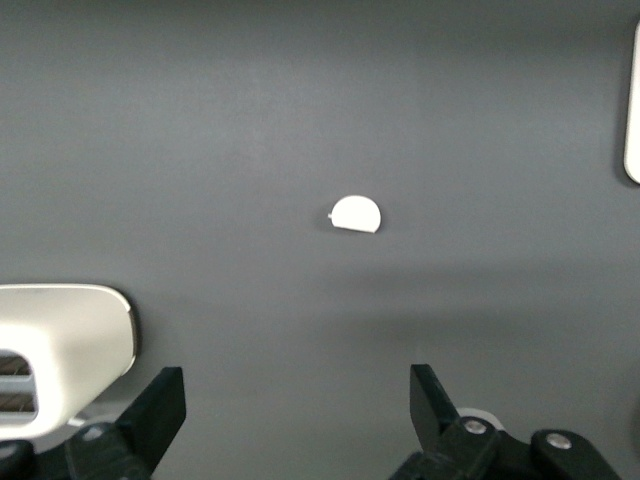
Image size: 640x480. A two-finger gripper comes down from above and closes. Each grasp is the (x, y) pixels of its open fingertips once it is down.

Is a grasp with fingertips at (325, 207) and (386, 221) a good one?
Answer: Yes

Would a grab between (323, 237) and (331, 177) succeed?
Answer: No

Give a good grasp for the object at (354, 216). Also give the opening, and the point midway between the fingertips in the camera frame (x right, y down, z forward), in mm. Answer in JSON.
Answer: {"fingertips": [[352, 235], [360, 188]], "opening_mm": 62, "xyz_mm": [44, -43, 517]}

